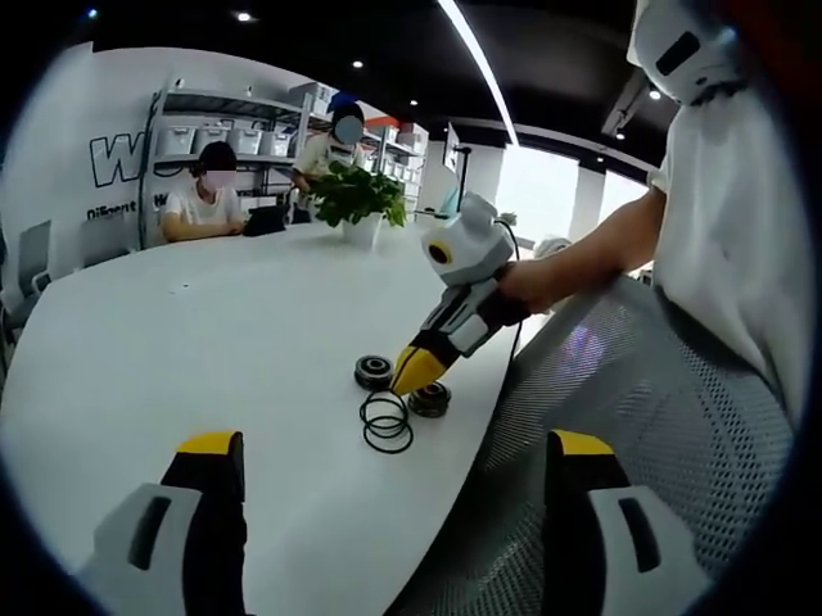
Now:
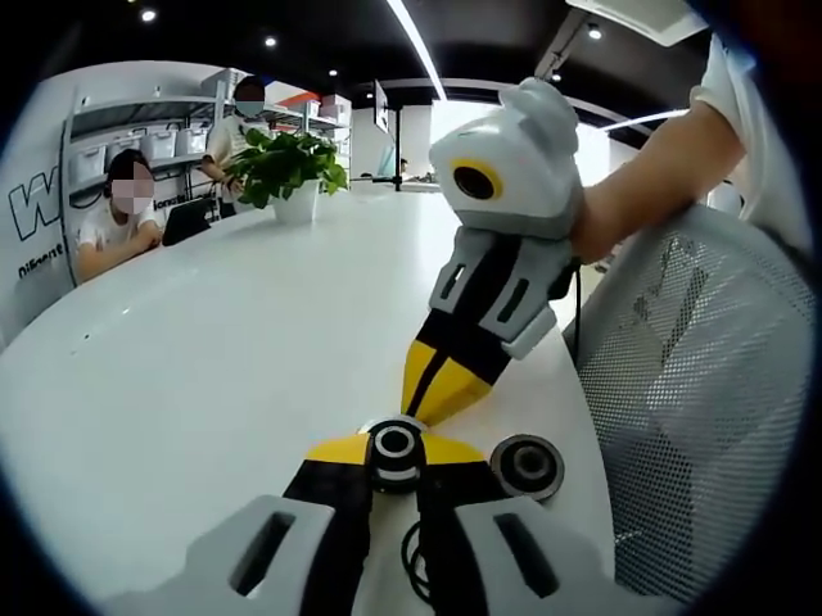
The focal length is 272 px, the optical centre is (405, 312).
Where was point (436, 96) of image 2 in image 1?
[508, 140]
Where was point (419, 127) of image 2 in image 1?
[489, 168]
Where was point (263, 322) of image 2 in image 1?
[326, 307]
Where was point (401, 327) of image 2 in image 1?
[406, 327]
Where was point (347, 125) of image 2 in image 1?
[421, 154]
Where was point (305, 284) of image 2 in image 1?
[356, 291]
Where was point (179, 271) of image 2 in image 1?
[262, 260]
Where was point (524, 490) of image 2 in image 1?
[426, 398]
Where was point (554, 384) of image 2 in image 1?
[483, 375]
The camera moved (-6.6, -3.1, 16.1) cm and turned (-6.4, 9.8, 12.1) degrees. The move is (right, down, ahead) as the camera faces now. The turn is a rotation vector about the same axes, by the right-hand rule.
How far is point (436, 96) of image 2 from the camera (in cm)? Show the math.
Same point in image 1: (508, 140)
Lens distortion: too large to triangulate
Depth by eye ≈ 425.8 cm
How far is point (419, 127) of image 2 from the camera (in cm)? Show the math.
Same point in image 1: (489, 168)
Lens distortion: too large to triangulate
Depth by eye ≈ 463.2 cm
